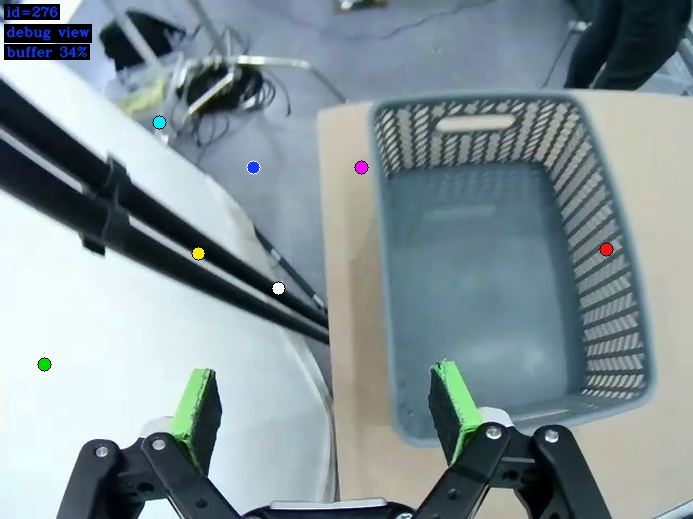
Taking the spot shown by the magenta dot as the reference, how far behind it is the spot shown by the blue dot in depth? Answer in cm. 107.9
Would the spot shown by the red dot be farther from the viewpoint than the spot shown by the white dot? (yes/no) no
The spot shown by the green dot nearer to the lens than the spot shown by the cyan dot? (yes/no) yes
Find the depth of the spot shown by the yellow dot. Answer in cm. 36.0
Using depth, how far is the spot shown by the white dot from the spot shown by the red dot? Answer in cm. 42.9
